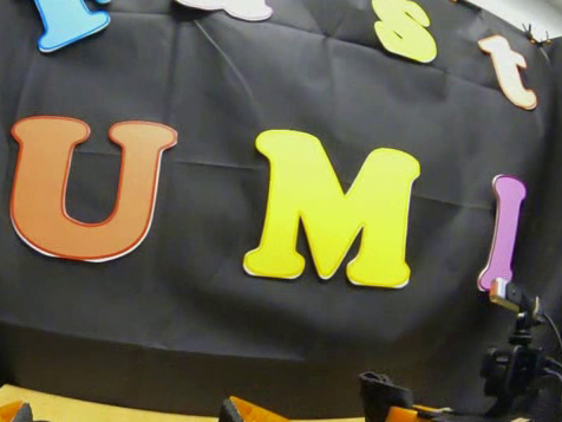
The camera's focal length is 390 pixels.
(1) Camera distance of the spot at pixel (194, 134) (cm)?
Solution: That's 66.7 centimeters.
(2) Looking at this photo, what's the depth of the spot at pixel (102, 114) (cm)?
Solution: Looks like 62.8 centimeters.
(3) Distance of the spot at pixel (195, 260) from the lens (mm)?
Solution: 632 millimeters.
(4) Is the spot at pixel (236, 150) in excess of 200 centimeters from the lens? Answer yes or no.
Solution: no
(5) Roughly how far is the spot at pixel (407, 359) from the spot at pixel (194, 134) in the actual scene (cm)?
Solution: My estimate is 69.1 centimeters.
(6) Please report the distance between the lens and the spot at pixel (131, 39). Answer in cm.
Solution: Estimated at 66.0 centimeters.
